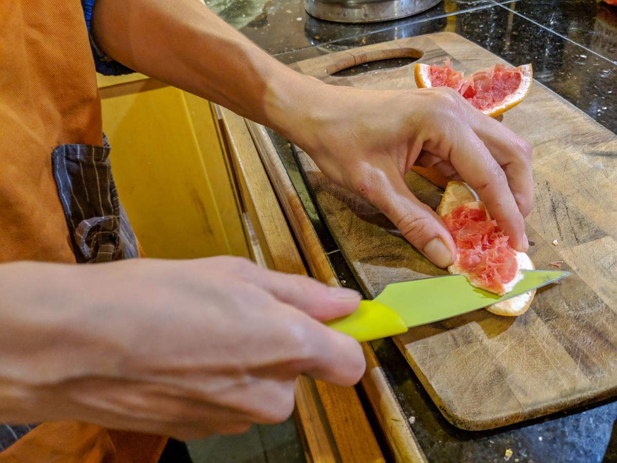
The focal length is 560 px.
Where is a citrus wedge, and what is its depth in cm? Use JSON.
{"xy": [482, 248], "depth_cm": 34.4}
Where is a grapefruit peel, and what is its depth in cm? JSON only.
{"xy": [523, 260], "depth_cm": 34.1}
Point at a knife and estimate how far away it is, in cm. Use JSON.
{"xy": [429, 303], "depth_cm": 30.8}
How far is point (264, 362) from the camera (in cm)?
20.1
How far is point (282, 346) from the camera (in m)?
0.201
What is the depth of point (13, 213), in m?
0.308
